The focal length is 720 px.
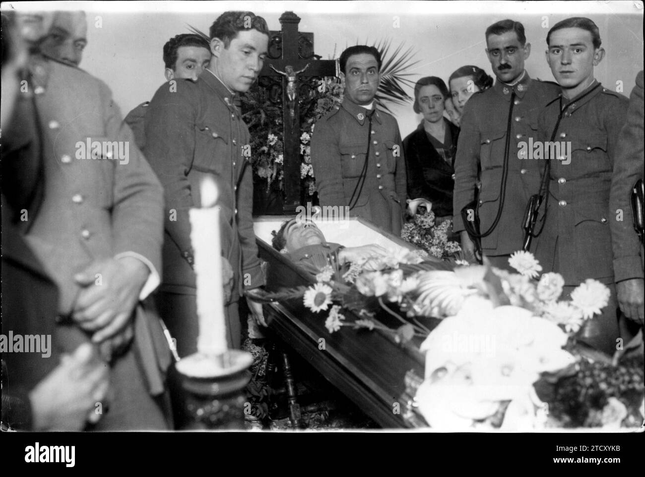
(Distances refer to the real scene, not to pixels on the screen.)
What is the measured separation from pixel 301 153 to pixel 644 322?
1.75 meters

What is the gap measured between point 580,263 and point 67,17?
2579 millimetres

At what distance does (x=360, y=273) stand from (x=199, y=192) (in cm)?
82

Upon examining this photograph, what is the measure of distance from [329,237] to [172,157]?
810mm

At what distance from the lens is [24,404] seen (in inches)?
127

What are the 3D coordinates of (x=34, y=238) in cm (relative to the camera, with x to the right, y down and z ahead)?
(-125, 0, 312)

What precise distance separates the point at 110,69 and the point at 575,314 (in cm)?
237

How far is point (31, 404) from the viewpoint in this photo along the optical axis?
10.6 feet

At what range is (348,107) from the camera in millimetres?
3406

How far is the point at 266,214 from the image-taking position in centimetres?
338

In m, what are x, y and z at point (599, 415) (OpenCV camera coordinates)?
(1.22, 0.79, 3.17)

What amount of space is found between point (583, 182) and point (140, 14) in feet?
7.11

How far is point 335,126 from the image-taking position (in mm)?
3414

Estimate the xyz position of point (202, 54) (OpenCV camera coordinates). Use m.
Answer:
(-0.55, -0.85, 3.29)

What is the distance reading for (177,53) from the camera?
3279 millimetres

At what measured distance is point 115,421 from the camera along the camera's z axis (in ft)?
10.5

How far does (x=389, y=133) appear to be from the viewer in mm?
3412
